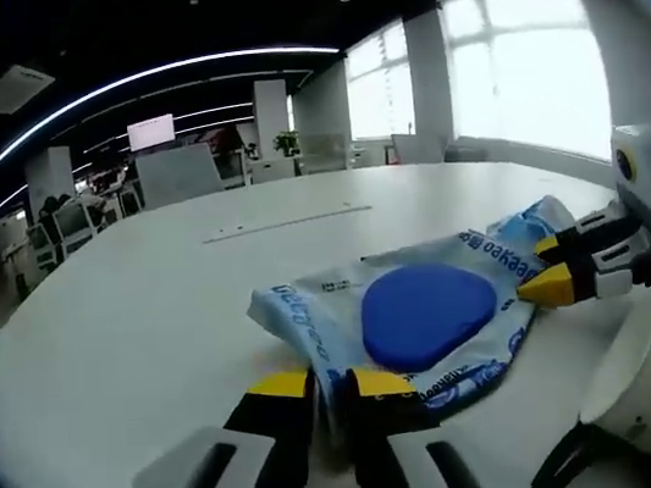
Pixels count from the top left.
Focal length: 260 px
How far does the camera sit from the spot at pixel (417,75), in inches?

Estimated at 101.2 inches.

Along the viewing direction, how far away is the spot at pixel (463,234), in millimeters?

About 218 millimeters from the camera.

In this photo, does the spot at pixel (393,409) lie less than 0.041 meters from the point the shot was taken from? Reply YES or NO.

NO

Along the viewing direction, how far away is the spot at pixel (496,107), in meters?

1.825 meters or so.

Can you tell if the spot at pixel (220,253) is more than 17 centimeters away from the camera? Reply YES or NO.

YES

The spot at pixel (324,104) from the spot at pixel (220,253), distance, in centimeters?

567.1 centimeters or so.

